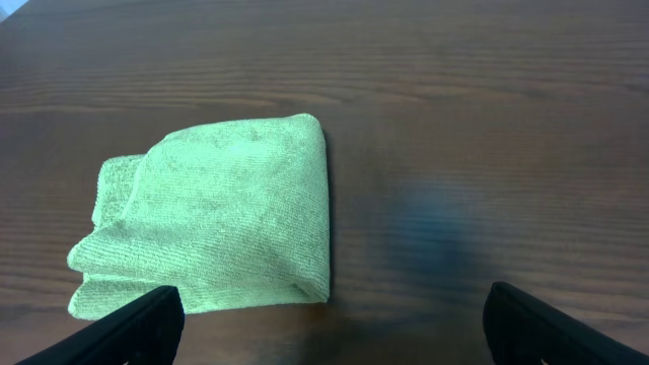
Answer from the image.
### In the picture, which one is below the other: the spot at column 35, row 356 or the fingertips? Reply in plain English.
The spot at column 35, row 356 appears below the fingertips in the picture.

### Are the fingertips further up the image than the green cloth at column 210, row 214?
No.

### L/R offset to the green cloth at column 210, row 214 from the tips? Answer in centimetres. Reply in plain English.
6.8 cm left to line up with the green cloth at column 210, row 214.

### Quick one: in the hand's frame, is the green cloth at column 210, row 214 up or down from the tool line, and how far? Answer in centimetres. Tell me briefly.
Move the gripper 2.9 cm down.

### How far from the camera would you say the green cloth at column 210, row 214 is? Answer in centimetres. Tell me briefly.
About 19.2 cm.

